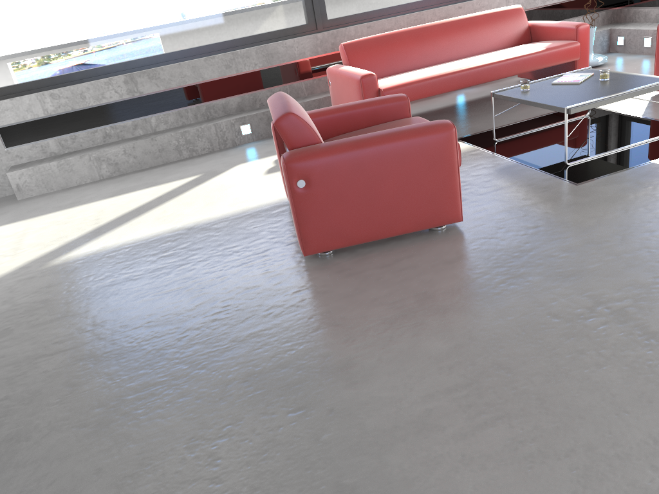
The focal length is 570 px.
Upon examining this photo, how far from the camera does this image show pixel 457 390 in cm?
225

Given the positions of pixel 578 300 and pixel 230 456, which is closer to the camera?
pixel 230 456

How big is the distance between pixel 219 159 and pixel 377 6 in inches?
109

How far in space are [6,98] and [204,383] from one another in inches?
192

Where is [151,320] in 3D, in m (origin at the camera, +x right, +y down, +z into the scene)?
(-0.99, 0.41, 3.18)

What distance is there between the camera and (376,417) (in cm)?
219

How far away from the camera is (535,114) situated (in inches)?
219

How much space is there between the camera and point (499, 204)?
3786 millimetres

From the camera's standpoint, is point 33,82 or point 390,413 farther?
point 33,82

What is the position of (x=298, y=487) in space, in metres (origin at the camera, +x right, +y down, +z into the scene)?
(-0.10, 0.82, 1.95)

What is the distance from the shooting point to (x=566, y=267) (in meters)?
2.94

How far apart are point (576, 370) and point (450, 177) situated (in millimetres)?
1493

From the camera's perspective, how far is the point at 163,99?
20.9 ft

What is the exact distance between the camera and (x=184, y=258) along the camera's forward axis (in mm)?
3866

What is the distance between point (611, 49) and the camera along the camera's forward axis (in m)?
7.61

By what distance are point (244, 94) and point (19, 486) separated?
204 inches

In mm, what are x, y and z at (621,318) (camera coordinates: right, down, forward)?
(1272, 312, 2483)

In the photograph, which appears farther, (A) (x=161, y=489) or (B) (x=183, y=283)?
(B) (x=183, y=283)

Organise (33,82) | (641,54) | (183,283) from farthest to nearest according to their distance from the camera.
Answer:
(641,54)
(33,82)
(183,283)

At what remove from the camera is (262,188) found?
4932mm

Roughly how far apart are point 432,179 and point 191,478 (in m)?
2.12

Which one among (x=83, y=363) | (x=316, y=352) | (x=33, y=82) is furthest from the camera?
(x=33, y=82)

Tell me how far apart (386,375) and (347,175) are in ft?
4.30
